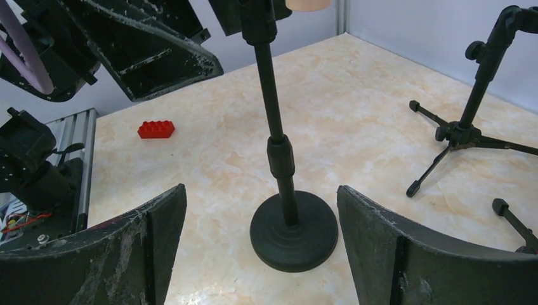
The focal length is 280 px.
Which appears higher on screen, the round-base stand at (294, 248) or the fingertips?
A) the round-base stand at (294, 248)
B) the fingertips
B) the fingertips
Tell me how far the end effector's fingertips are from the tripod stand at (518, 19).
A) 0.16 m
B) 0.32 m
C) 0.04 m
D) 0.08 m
B) 0.32 m
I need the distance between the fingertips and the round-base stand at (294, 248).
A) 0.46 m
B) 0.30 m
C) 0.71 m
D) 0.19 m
D) 0.19 m
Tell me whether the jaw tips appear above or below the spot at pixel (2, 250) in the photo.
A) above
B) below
A) above
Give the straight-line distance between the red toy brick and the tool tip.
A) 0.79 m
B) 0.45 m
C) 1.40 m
B) 0.45 m
